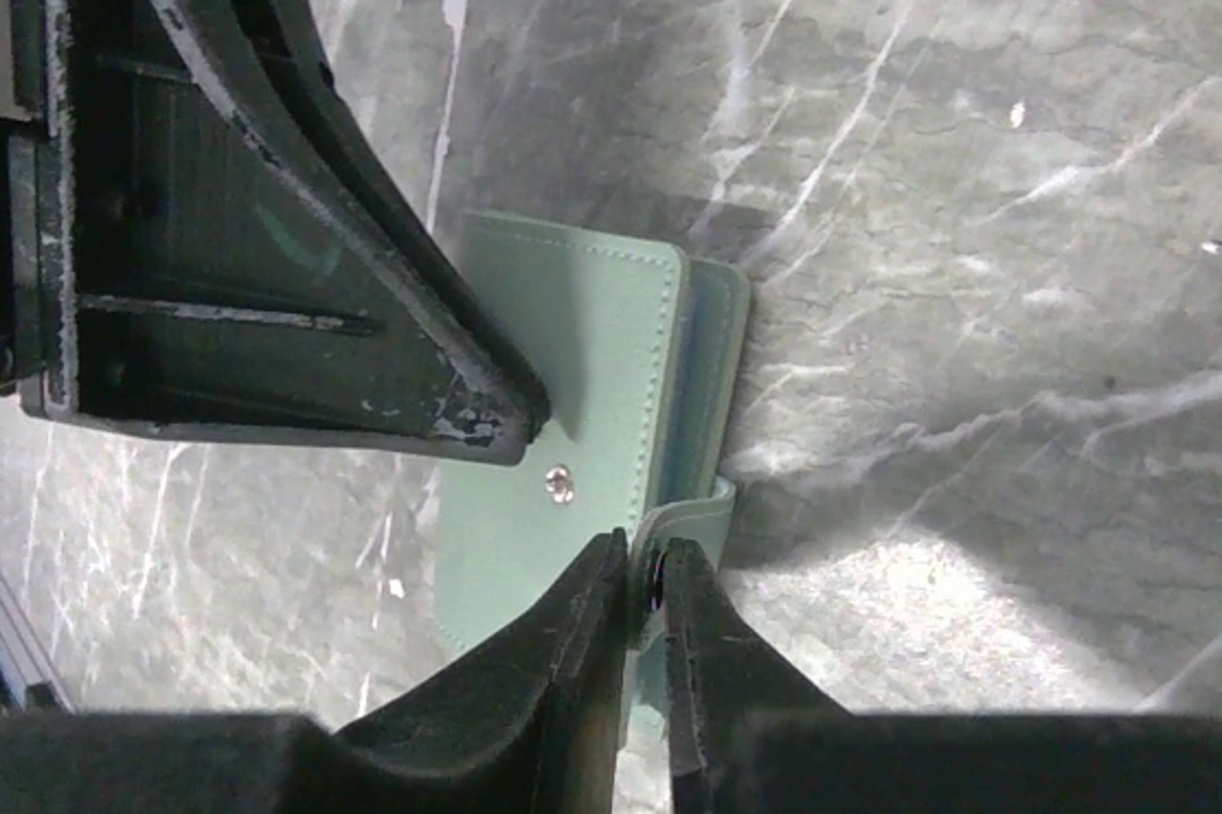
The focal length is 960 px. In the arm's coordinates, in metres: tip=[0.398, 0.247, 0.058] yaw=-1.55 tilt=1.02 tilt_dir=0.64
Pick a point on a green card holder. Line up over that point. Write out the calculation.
Green card holder: at (619, 310)
Going straight down, the gripper lands at: (805, 519)
Error right in the image: about -0.029 m
Error up in the image: about 0.039 m
Image right, in the arm's axes = (cos(yaw), sin(yaw)) = (cos(-1.55), sin(-1.55)) = (0.021, -1.000)
Image up, in the arm's axes = (-sin(yaw), cos(yaw)) = (1.000, 0.021)
Move = error right * image right + error up * image up = -0.029 * (0.021, -1.000) + 0.039 * (1.000, 0.021) = (0.038, 0.030) m
Target = tip + move = (0.398, 0.247) + (0.038, 0.030) = (0.436, 0.277) m
Length of the move = sqrt(0.038^2 + 0.030^2) = 0.048 m
Lined up already (within 0.02 m)? 0.048 >= 0.02, so no
